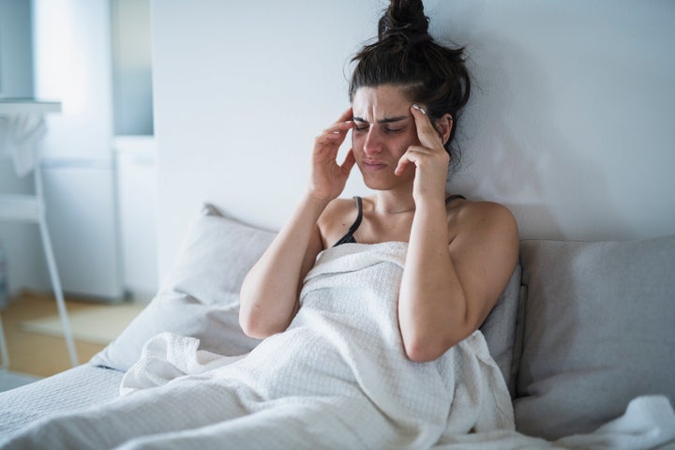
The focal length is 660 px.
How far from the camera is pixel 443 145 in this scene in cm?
163

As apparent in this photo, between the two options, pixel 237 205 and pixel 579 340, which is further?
pixel 237 205

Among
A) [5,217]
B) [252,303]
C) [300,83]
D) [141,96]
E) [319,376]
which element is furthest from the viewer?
[141,96]

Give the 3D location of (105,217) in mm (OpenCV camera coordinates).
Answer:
(-1358, -47, 3863)

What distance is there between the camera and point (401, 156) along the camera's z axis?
1.56 metres

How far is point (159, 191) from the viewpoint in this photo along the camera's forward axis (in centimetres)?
228

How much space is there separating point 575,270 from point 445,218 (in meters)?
0.31

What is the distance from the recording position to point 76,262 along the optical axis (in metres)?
4.02

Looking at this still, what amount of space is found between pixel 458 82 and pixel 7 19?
3312 mm

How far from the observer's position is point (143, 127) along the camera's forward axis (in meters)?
3.97

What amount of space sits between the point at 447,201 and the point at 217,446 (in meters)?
0.85

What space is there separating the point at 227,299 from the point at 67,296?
8.81 ft

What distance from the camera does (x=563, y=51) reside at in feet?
5.22

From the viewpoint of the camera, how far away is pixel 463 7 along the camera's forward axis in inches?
66.6

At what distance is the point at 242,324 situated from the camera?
159 centimetres

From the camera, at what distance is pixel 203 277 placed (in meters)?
1.87

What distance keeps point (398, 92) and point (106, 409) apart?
0.92 m

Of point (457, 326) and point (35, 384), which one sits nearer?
point (457, 326)

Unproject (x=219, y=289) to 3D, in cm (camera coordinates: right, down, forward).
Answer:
(-33, 18, 184)

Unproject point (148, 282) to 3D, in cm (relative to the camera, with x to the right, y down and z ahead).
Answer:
(-110, 34, 386)

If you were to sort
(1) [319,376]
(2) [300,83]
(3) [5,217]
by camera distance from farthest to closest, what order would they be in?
(3) [5,217]
(2) [300,83]
(1) [319,376]

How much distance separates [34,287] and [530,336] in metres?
3.58

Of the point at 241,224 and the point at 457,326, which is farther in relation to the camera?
the point at 241,224
